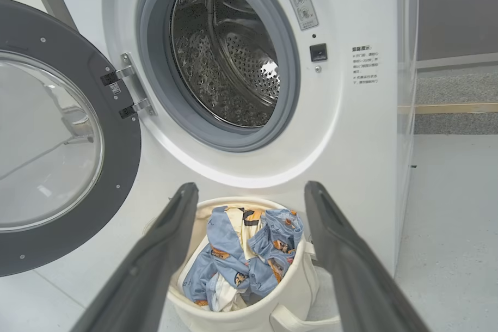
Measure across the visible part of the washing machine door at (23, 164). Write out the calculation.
Real size ≈ 46.8 cm
Endpoints: (23, 4), (23, 271)
Size in pixels = 271 - 4 = 267 px
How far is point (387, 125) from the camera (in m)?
0.364
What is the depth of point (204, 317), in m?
0.365
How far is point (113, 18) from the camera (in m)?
0.519
